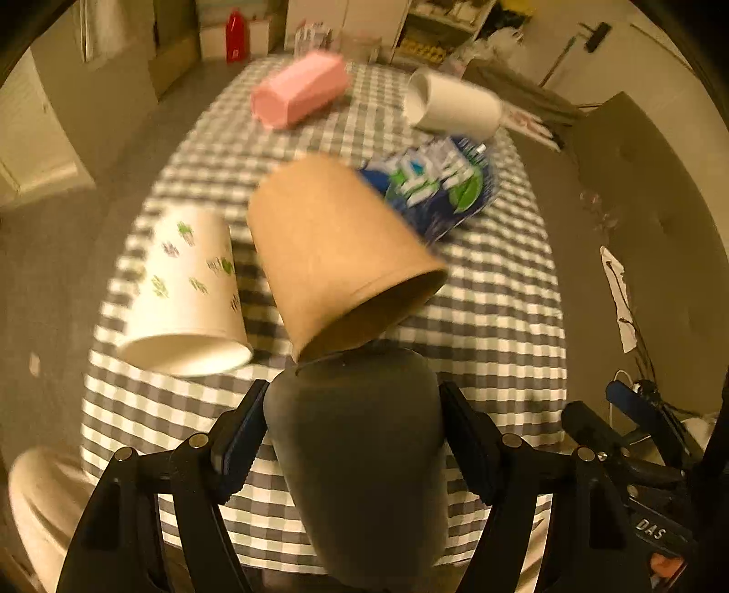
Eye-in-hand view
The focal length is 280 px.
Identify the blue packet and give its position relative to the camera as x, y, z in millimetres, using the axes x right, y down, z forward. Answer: (49, -75, 145)
